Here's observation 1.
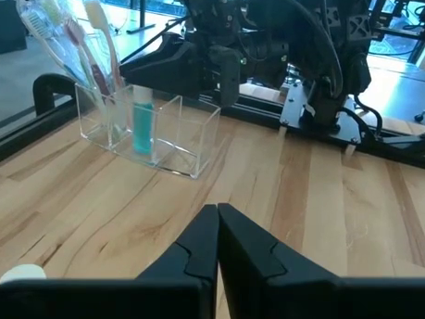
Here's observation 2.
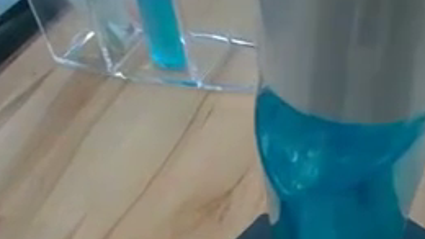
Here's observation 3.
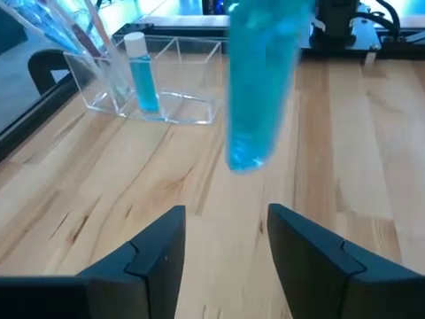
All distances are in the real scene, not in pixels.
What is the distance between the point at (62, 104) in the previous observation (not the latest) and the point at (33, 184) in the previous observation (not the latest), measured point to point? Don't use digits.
Three inches

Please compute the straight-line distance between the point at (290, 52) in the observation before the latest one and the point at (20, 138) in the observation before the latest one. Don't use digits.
Thirteen inches

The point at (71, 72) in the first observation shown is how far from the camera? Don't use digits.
Fourteen inches

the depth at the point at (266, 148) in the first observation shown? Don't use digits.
Eighteen inches

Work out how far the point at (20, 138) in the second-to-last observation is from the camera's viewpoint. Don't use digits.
Fourteen inches

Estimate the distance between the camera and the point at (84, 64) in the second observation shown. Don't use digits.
Sixteen inches

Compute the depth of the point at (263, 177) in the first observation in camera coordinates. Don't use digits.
Sixteen inches

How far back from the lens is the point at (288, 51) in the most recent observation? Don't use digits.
Four inches

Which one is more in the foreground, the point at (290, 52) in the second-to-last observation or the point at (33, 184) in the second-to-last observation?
The point at (290, 52) in the second-to-last observation

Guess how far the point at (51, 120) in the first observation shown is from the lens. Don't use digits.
Sixteen inches

